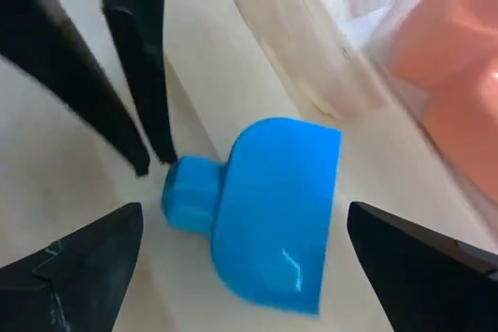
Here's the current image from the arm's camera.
Query: Give me the range from the camera to the block at x=277, y=224. Measure in mm.
Result: 91 millimetres.
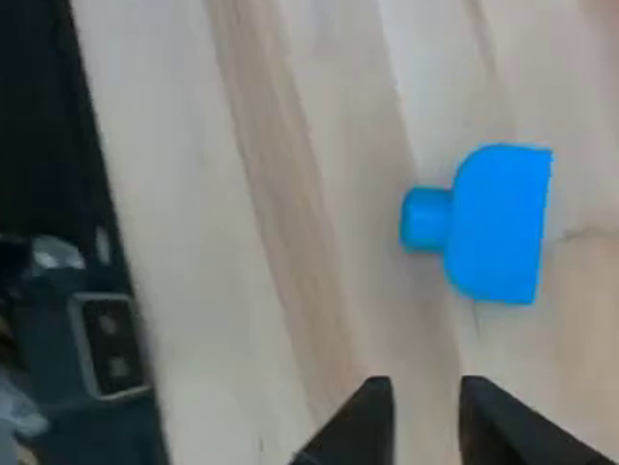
Query: Give me the range from the camera to the lone blue block. Measure in mm.
Result: 249 millimetres.
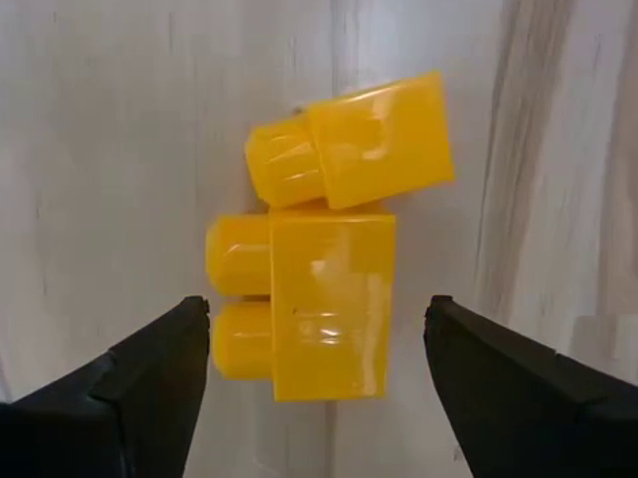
Query: Give me the range from the camera to the brick at x=308, y=316. Measure in mm.
Result: 138 millimetres.
